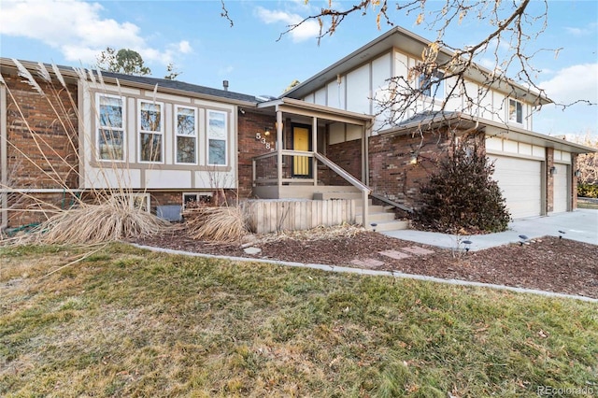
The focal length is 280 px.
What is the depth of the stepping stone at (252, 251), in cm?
446.5
